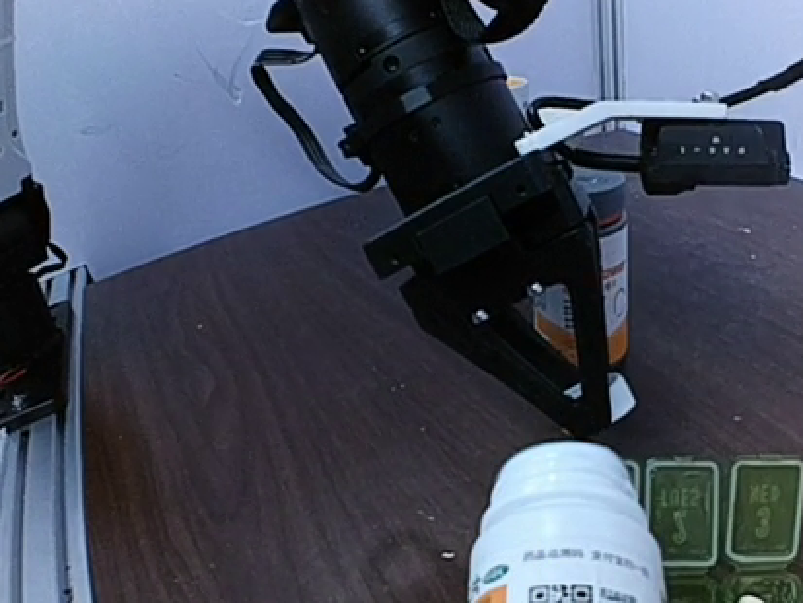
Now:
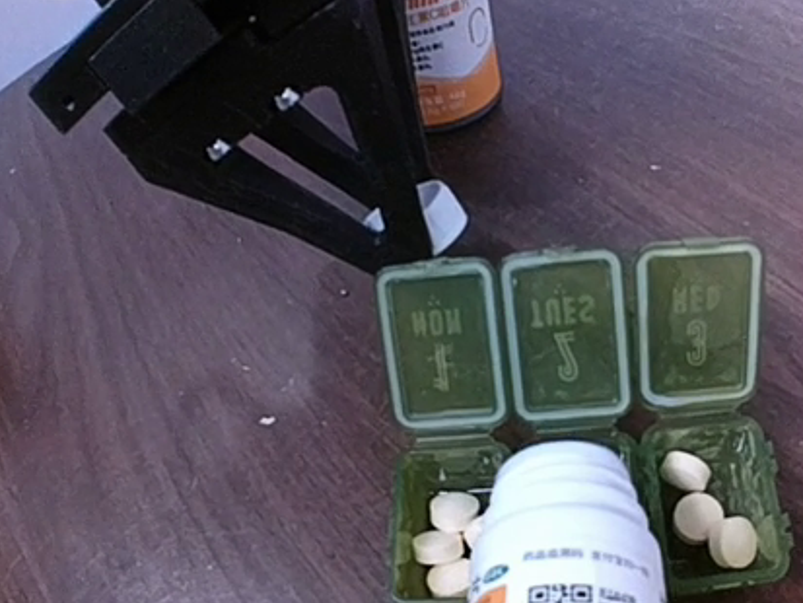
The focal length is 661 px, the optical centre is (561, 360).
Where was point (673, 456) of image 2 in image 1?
[745, 598]
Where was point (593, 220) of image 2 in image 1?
[692, 452]
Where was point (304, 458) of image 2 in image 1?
hidden
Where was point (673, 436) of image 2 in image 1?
[744, 582]
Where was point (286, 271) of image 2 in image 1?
[463, 458]
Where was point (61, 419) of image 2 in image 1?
[261, 526]
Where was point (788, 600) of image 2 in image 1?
out of view
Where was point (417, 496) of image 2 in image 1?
out of view
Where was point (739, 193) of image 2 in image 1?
[796, 440]
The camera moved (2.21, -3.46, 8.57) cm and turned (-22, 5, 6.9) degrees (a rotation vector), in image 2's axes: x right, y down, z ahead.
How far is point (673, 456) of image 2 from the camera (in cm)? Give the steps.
Match in image 1: (745, 598)
Lens distortion: too large to triangulate
Depth by eye ≈ 15.4 cm
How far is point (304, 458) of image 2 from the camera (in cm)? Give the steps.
Match in image 1: hidden, so can't triangulate
Depth by eye ≈ 17.8 cm
